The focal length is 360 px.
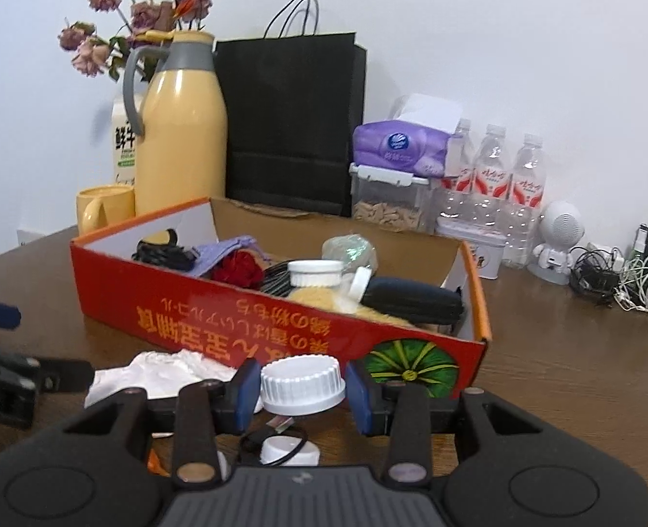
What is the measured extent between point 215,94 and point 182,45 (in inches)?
3.62

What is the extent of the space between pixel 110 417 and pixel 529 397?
0.29 m

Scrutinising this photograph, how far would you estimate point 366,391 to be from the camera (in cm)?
10.4

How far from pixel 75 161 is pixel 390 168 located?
88.1 cm

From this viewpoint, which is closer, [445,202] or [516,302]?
[516,302]

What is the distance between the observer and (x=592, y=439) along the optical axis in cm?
19.2

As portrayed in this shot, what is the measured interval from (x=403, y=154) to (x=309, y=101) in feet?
0.55

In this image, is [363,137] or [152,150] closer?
[152,150]

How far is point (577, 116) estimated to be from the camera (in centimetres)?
48.2

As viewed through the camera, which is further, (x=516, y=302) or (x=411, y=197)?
(x=411, y=197)

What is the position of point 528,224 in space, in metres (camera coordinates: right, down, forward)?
(0.342, -0.069, 0.529)

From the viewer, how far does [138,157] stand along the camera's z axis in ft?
1.47

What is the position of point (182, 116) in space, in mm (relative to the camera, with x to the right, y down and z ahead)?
(-186, -199, 427)

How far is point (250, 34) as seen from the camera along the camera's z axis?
0.60m

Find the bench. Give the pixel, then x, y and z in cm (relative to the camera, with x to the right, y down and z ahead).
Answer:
(568,378), at (23.1, 10.3, 26.6)

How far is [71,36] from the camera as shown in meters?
0.48

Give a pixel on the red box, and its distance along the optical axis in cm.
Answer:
(216,320), 22.5 cm

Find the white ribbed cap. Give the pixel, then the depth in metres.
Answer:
[303, 386], 0.129 metres

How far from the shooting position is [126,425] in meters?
0.07

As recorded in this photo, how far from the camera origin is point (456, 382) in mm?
188
